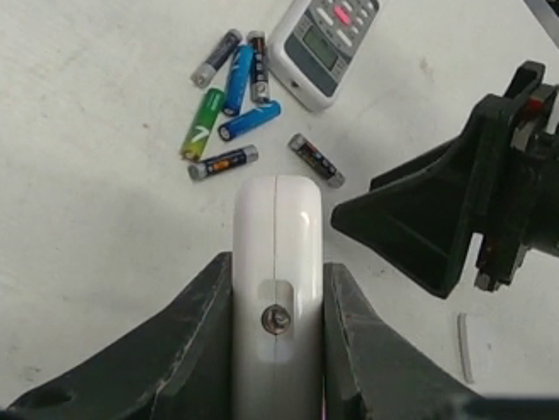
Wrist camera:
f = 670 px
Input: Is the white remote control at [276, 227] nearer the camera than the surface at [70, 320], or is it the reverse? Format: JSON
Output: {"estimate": "white remote control at [276, 227]"}
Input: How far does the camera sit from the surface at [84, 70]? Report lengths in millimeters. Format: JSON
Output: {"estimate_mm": 325}
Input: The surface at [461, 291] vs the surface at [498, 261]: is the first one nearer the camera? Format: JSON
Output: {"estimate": false}
